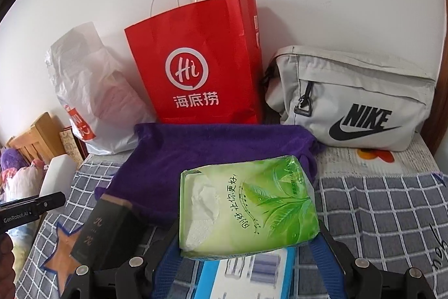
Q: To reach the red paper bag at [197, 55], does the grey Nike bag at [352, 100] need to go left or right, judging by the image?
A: Left.
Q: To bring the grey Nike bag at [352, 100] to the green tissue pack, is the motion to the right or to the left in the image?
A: Left.
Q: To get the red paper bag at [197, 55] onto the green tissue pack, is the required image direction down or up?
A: Down.
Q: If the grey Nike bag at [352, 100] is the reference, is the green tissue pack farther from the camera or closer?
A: Closer.
